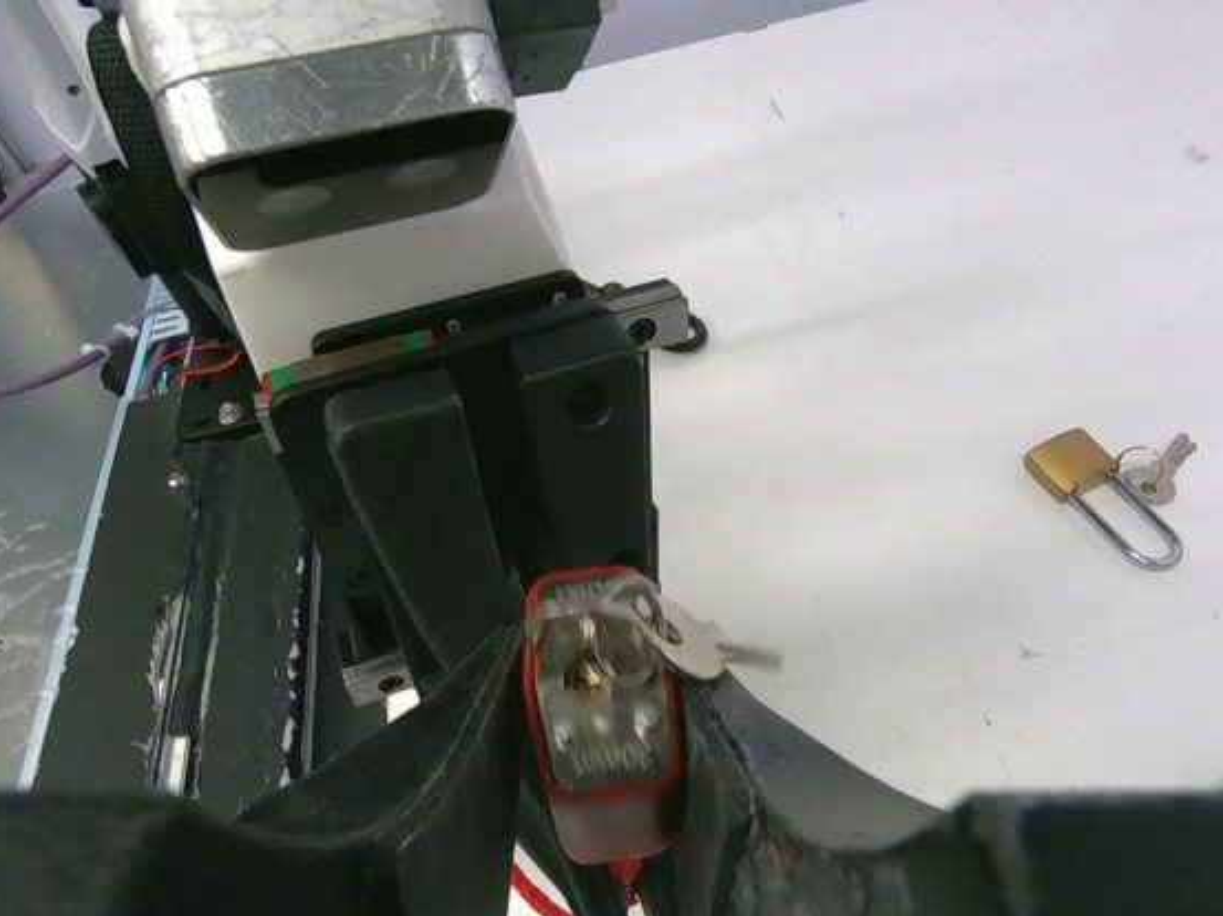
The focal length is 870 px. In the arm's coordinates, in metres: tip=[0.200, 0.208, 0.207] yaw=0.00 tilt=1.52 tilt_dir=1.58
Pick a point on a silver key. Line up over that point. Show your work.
Silver key: pixel (1153, 476)
Where the gripper would land: (594, 649)
Error right in the image: about 0.212 m
Error up in the image: about 0.175 m
Image right, in the arm's axes = (cos(yaw), sin(yaw)) = (cos(0.00), sin(0.00)) = (1.000, 0.000)
Image up, in the arm's axes = (-sin(yaw), cos(yaw)) = (0.000, 1.000)
Move = error right * image right + error up * image up = 0.212 * (1.000, 0.000) + 0.175 * (0.000, 1.000) = (0.212, 0.175) m
Goal = tip + move = (0.200, 0.208) + (0.212, 0.175) = (0.412, 0.383) m
Length of the move = sqrt(0.212^2 + 0.175^2) = 0.275 m
Lined up to begin with (within 0.02 m)? 0.275 >= 0.02, so no
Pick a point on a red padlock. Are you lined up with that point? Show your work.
Red padlock: pixel (607, 724)
Where the gripper would land: (594, 649)
Error right in the image: about 0.006 m
Error up in the image: about -0.025 m
Image right, in the arm's axes = (cos(yaw), sin(yaw)) = (cos(0.00), sin(0.00)) = (1.000, 0.000)
Image up, in the arm's axes = (-sin(yaw), cos(yaw)) = (0.000, 1.000)
Move = error right * image right + error up * image up = 0.006 * (1.000, 0.000) + (-0.025) * (0.000, 1.000) = (0.006, -0.025) m
Goal = tip + move = (0.200, 0.208) + (0.006, -0.025) = (0.206, 0.183) m
Length of the move = sqrt(0.006^2 + (-0.025)^2) = 0.026 m
Lined up (within 0.02 m)? 0.026 >= 0.02, so no
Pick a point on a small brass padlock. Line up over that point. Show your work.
Small brass padlock: pixel (1069, 463)
Where the gripper would land: (594, 649)
Error right in the image: about 0.178 m
Error up in the image: about 0.182 m
Image right, in the arm's axes = (cos(yaw), sin(yaw)) = (cos(0.00), sin(0.00)) = (1.000, 0.000)
Image up, in the arm's axes = (-sin(yaw), cos(yaw)) = (0.000, 1.000)
Move = error right * image right + error up * image up = 0.178 * (1.000, 0.000) + 0.182 * (0.000, 1.000) = (0.178, 0.182) m
Goal = tip + move = (0.200, 0.208) + (0.178, 0.182) = (0.378, 0.390) m
Length of the move = sqrt(0.178^2 + 0.182^2) = 0.255 m
Lined up to begin with (within 0.02 m)? 0.255 >= 0.02, so no
